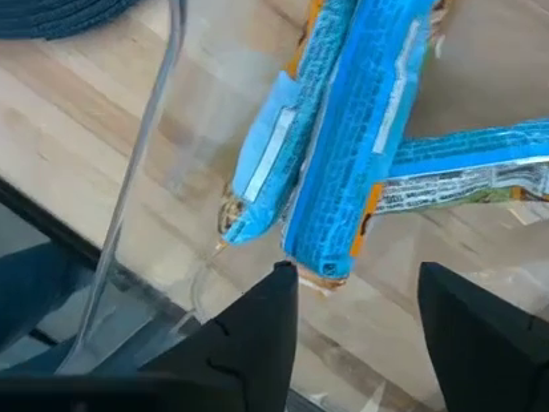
Could you estimate how much farther point x=161, y=206 is from the camera than point x=227, y=83? No need to be exact. 0.05 metres
Looking at this photo, is point x=12, y=316 or point x=133, y=32 farther from where the picture was taken? point x=12, y=316
Checking: how far is point x=166, y=289 from my camera right now? No need to be exact. 0.27 metres
depth from camera for point x=222, y=162
No need to be exact. 0.22 metres
how far is point x=161, y=206 from point x=133, y=32 in real life
No need to be exact. 0.09 metres
How far off is point x=364, y=23 from point x=222, y=162? No need to be exact. 0.11 metres
is the camera less than 0.2 metres away from point x=364, y=23 yep
